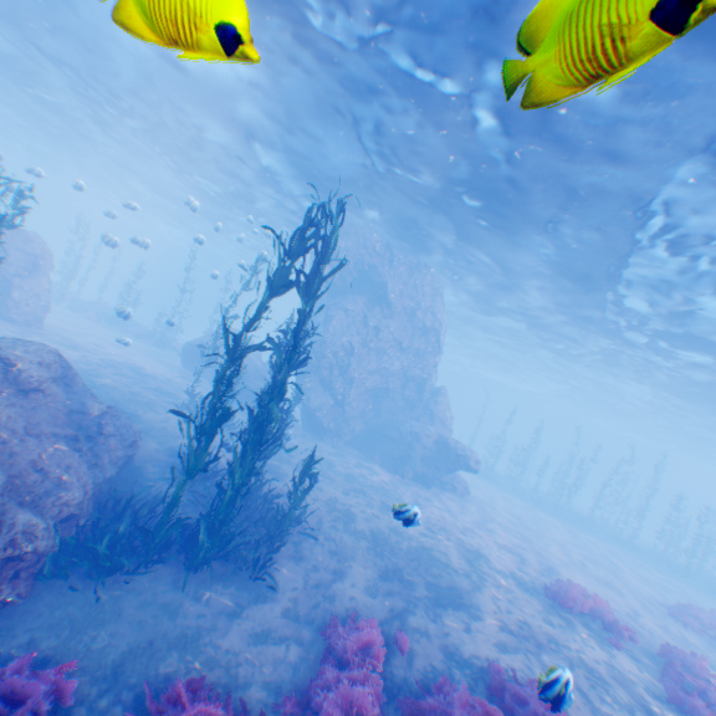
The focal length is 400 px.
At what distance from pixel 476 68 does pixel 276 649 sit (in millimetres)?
14234

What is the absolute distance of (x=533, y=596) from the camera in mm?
12327

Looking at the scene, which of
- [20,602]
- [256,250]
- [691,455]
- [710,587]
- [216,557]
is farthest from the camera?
[691,455]

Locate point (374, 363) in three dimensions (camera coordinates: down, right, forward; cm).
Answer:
(38, 105, 2441)

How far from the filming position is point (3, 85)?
27412mm

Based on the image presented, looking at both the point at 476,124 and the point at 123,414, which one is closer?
the point at 123,414

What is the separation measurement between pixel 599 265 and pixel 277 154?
15.9 metres

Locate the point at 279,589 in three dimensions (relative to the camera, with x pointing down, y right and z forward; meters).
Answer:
(5.39, -1.83, 9.06)

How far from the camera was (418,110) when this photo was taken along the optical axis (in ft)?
42.2

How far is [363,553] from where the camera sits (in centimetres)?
1131

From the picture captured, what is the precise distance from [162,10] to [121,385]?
17274 millimetres

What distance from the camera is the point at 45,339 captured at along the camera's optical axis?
61.8 feet

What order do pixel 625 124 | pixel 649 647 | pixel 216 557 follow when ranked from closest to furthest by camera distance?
pixel 216 557 < pixel 625 124 < pixel 649 647

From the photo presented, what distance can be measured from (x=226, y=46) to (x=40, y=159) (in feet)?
201

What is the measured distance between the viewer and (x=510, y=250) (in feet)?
63.6

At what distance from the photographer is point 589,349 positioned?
29.2 metres

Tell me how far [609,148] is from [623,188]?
179cm

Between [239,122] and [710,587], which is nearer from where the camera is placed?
[239,122]

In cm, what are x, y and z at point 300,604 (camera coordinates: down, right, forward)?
(558, -130, 880)

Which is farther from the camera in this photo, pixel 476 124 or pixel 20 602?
pixel 476 124

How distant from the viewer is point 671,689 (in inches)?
359

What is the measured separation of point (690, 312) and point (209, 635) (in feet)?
71.6

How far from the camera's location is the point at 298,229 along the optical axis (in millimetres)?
8689
